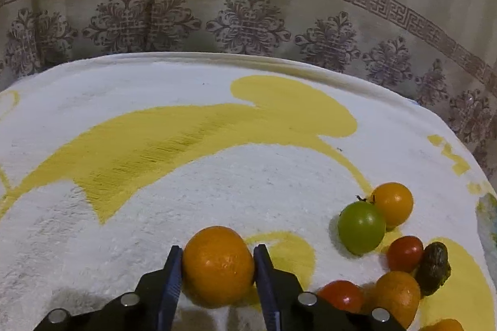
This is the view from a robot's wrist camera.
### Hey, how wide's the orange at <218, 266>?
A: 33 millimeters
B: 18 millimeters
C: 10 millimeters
A: 33 millimeters

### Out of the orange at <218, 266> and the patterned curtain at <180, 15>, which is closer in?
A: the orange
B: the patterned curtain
A: the orange

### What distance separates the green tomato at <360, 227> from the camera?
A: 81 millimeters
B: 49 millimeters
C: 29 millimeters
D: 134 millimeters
D: 134 millimeters

